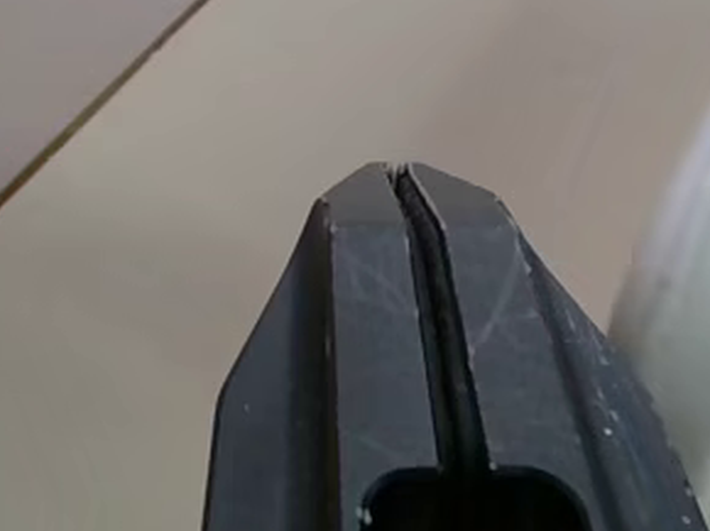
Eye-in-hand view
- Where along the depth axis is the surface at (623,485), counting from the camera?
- The z-distance from the camera to the surface at (623,485) is 64 millimeters.
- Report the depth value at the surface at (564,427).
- Along the camera's viewing axis, the surface at (564,427) is 66 millimeters out.
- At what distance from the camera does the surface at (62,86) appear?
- The depth of the surface at (62,86) is 185 millimeters.
